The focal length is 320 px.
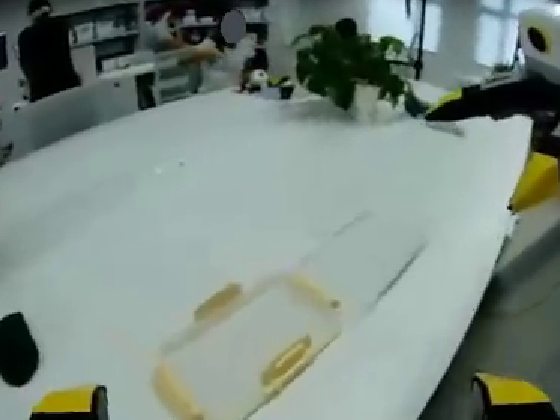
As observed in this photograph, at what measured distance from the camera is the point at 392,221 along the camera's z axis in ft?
1.570

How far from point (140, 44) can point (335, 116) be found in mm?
4816

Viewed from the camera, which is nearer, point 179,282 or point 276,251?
point 179,282

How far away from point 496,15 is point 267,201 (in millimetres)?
5547

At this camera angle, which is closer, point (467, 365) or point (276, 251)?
point (467, 365)

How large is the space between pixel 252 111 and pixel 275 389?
90.7 centimetres

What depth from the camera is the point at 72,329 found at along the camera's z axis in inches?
11.48

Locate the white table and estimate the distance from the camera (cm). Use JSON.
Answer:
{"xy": [177, 194], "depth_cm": 54.5}

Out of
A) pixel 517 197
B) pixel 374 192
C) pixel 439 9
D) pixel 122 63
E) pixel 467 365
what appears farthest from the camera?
pixel 439 9

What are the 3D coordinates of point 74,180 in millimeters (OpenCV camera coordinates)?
(-465, -77, 612)

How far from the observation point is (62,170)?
673 mm

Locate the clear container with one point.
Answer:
(245, 348)

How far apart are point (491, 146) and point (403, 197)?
1.935 feet

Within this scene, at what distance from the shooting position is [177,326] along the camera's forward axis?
30.9cm

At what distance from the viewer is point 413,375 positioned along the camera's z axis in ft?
0.839

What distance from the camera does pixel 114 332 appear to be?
295 millimetres

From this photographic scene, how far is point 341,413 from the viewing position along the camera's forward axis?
22.9 centimetres

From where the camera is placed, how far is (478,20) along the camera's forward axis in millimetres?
3733

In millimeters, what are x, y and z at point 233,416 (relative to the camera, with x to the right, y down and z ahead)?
(-41, 173, 227)
